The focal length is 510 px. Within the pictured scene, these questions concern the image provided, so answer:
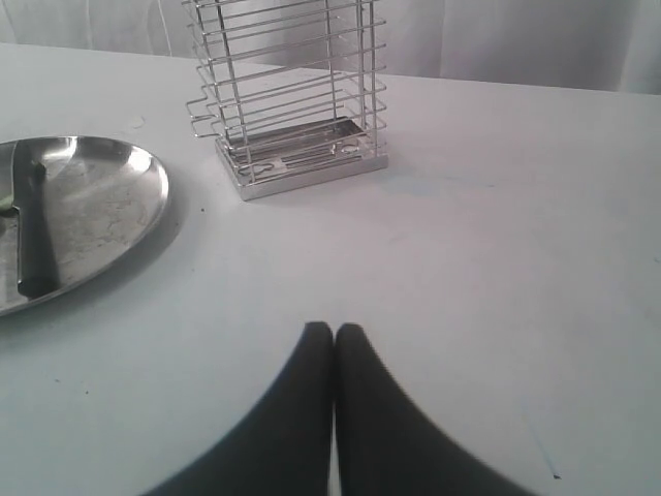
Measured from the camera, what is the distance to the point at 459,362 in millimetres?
308

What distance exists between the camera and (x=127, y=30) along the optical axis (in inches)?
34.34

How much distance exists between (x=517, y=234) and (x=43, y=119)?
21.71 inches

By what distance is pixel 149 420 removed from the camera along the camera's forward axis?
28.0 centimetres

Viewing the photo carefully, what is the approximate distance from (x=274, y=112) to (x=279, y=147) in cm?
10.7

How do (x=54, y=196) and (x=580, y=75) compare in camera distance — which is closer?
(x=54, y=196)

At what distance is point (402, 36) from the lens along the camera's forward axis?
75.0cm

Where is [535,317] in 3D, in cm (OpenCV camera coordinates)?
(13.6, 6.1, 33.8)

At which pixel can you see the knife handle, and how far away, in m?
(33,233), 0.405 m

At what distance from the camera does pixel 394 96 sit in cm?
66.6

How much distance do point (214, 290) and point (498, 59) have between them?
22.25 inches

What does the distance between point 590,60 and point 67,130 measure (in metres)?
0.675

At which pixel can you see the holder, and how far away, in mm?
(290,93), 681 mm

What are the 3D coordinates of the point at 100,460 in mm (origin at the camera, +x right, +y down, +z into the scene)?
(-116, 119, 261)

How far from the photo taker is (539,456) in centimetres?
25.9

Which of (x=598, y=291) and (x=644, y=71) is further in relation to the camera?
(x=644, y=71)

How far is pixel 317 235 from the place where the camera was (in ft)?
1.369

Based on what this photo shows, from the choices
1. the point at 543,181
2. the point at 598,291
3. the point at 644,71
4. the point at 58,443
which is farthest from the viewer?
the point at 644,71

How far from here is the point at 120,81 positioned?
2.365 feet
